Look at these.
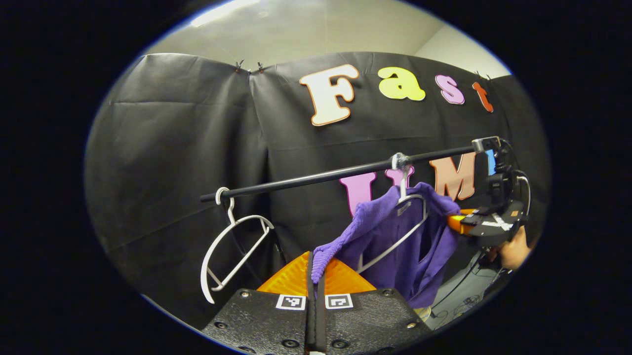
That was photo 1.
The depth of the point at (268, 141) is 65 centimeters.
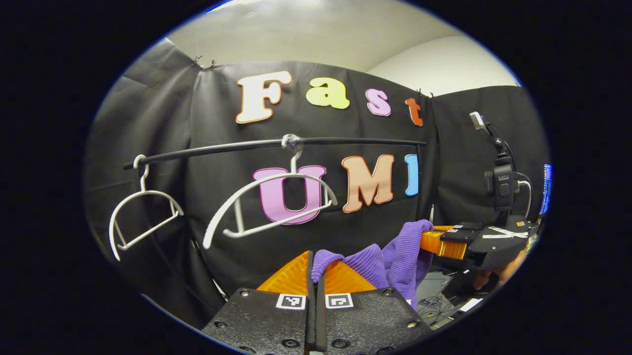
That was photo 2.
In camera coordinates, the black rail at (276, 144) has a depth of 29 centimeters.
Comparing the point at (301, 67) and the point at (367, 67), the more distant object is the point at (367, 67).
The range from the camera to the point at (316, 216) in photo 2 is 69 centimeters.
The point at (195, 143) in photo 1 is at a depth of 36 centimeters.
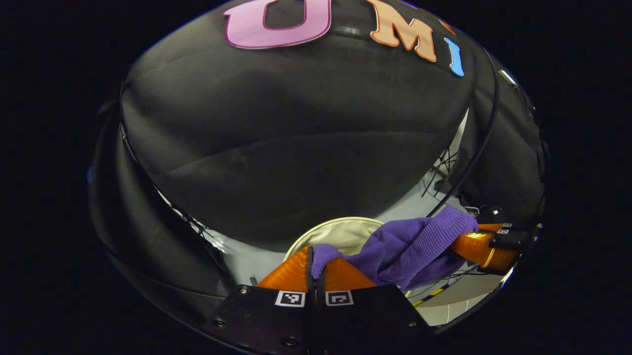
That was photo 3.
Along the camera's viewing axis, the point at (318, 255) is 12 centimeters out.
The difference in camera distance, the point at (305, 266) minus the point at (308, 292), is 4 centimeters.
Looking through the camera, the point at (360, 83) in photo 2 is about 74 centimeters away.
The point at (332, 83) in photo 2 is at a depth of 68 centimeters.
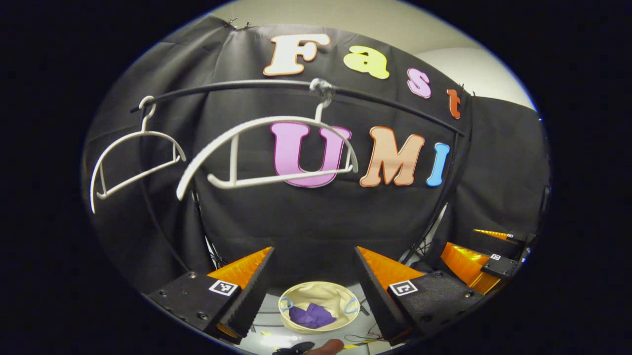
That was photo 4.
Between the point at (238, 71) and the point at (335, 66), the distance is 26 centimeters.
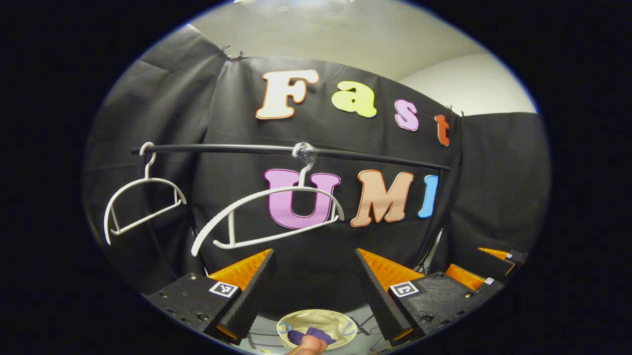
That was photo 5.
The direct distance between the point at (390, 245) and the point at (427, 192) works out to 23 centimeters.
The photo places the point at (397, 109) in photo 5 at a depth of 40 centimeters.
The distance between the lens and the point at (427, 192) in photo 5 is 41 centimeters.
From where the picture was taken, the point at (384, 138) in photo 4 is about 37 centimeters away.
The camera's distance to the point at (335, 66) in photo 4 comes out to 31 centimeters.
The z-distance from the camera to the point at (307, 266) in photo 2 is 11 centimeters.
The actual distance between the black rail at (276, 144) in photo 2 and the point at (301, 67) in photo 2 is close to 72 centimeters.
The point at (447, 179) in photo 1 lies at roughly 52 centimeters from the camera.
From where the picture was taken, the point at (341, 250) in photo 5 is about 42 centimeters away.
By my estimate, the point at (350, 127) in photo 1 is 59 centimeters from the camera.
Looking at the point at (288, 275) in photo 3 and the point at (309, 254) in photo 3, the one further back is the point at (309, 254) in photo 3.
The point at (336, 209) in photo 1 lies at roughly 66 centimeters from the camera.
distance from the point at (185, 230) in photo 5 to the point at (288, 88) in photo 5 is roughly 55 centimeters
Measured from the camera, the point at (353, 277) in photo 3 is 8 centimeters away.
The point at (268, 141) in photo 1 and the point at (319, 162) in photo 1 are 25 centimeters apart.
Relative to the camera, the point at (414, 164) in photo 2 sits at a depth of 80 centimeters.
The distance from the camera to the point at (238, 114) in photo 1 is 53 centimeters.
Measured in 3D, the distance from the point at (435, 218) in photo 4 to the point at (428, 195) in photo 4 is 11 centimeters.
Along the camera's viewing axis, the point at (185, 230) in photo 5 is 32 centimeters out.
